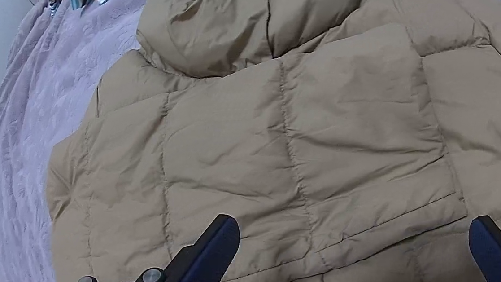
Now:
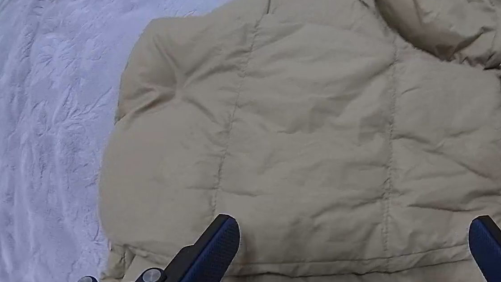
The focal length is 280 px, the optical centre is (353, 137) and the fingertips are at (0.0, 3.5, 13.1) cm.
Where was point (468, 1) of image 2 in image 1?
out of view
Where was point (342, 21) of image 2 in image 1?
[133, 95]
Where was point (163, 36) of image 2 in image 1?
[53, 162]
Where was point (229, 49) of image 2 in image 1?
[77, 158]
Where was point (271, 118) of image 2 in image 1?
[102, 199]
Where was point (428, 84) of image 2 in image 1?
[187, 120]
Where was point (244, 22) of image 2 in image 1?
[82, 132]
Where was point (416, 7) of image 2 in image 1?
[175, 46]
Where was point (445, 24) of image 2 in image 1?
[204, 45]
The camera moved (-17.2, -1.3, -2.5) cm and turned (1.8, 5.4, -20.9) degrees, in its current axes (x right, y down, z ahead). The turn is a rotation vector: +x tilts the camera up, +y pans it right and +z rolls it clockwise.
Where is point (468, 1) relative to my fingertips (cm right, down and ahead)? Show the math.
Same point in image 1: out of view, so can't triangulate
Depth by eye ≈ 21.2 cm
Right of the camera ≈ 10.3 cm
Down from the camera ≈ -12.1 cm
Offset = (right, down, depth) - fingertips = (10.3, -12.1, 21.2) - (0.0, 3.5, 13.1) = (10.3, -15.6, 8.1) cm
Between the fingers? no
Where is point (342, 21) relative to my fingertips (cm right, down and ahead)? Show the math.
Same point in image 1: (133, 95)
Lens distortion: too large to triangulate
Depth by eye ≈ 19.3 cm
Right of the camera ≈ -0.7 cm
Down from the camera ≈ -8.5 cm
Offset = (right, down, depth) - fingertips = (-0.7, -8.5, 19.3) - (0.0, 3.5, 13.1) = (-0.7, -12.0, 6.2) cm
Between the fingers? no
